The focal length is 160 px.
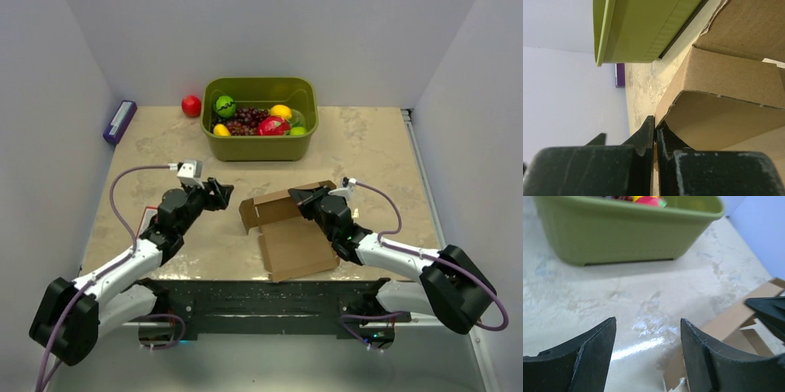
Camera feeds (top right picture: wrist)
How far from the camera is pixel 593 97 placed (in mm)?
782

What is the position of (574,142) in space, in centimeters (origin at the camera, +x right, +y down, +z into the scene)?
(-37.2, 18.7, 71.4)

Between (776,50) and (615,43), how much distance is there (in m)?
0.281

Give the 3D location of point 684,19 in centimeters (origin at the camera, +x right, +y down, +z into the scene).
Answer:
(5.0, -15.1, 30.0)

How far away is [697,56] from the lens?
0.096 m

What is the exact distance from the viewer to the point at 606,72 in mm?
840

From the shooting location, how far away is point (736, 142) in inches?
8.29

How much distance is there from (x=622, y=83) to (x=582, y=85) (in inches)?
7.38

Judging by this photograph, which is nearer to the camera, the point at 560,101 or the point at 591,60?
the point at 560,101

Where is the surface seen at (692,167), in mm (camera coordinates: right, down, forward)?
(7, 13, 31)

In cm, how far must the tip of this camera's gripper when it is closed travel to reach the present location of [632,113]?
57.2

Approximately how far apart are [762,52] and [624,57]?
0.318 metres

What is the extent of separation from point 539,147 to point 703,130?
2.388 ft

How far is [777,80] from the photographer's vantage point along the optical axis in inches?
3.78

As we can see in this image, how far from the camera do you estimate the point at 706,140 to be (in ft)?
0.651

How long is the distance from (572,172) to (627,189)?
11 millimetres

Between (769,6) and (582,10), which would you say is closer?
(769,6)

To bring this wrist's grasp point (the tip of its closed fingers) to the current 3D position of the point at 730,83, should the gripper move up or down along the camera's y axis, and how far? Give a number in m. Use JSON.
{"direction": "up", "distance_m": 0.027}

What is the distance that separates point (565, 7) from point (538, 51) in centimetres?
30.7

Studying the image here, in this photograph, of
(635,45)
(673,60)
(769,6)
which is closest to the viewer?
(769,6)

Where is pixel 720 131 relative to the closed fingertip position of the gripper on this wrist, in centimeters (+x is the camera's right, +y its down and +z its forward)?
(7.1, 1.6, 2.7)

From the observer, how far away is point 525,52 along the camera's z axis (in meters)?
0.712

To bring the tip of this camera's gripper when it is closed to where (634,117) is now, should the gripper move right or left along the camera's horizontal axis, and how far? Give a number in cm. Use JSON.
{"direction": "left", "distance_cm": 9.8}

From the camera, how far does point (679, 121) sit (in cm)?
15.2

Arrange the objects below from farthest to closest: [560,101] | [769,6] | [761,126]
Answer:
[560,101] → [761,126] → [769,6]

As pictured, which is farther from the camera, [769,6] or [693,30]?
[693,30]

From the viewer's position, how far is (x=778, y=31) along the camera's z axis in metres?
0.089
